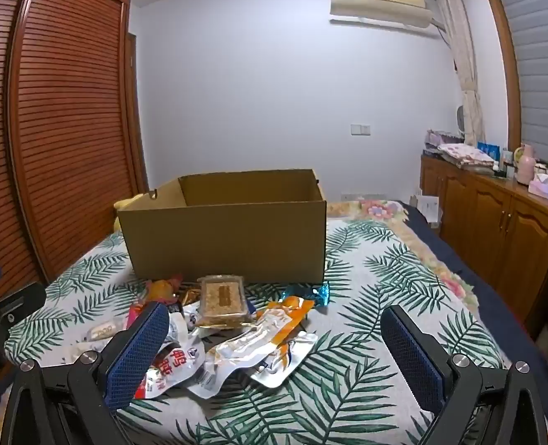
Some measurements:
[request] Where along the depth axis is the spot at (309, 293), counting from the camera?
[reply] 31.2 cm or so.
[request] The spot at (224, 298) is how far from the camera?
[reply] Roughly 27.5 cm from the viewpoint.
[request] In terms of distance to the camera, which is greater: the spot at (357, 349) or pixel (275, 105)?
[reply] Probably pixel (275, 105).
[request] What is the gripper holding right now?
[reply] Nothing
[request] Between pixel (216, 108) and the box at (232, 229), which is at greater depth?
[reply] Pixel (216, 108) is the farther one.
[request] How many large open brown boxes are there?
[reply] One
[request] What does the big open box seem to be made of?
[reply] Cardboard
